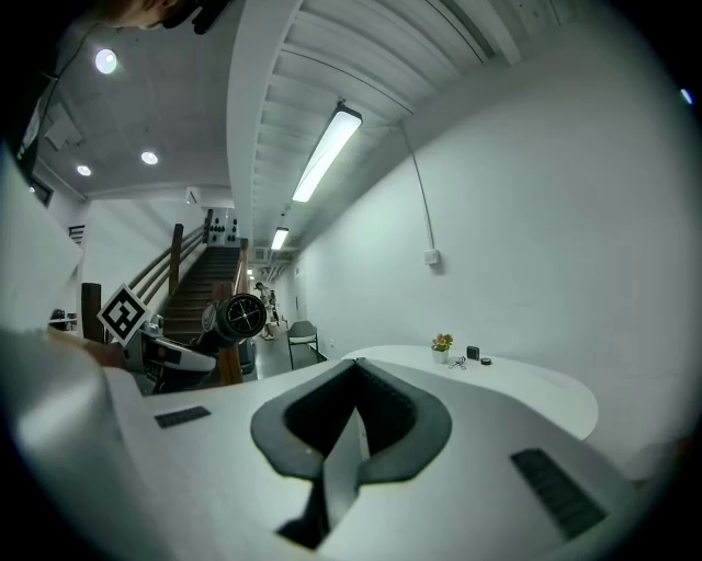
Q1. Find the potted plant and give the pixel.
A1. column 441, row 346

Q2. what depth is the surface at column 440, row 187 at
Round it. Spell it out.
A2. three feet

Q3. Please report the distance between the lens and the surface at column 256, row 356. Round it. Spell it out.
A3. ten feet

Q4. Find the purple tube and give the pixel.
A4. can't see any purple tube

